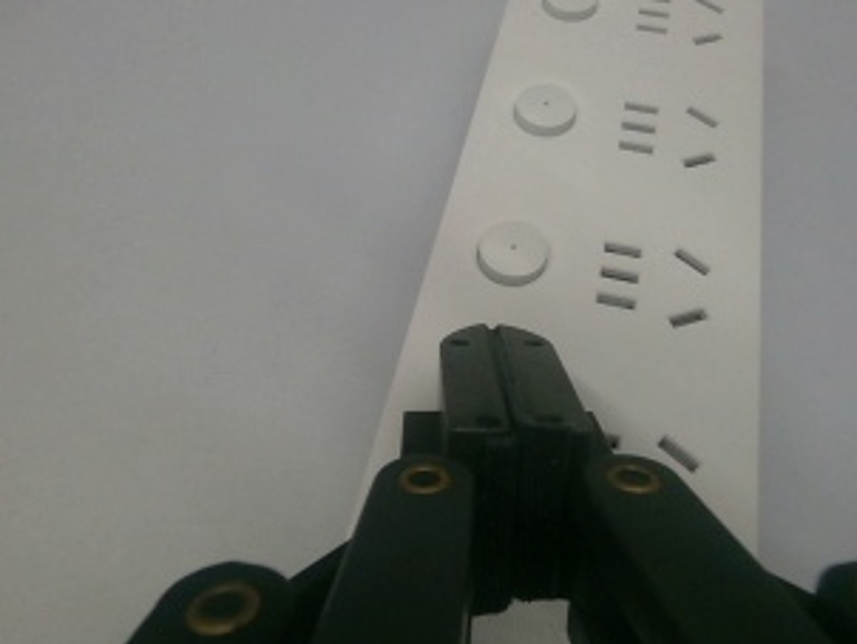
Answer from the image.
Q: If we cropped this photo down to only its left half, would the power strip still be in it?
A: no
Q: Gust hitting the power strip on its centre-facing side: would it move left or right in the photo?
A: right
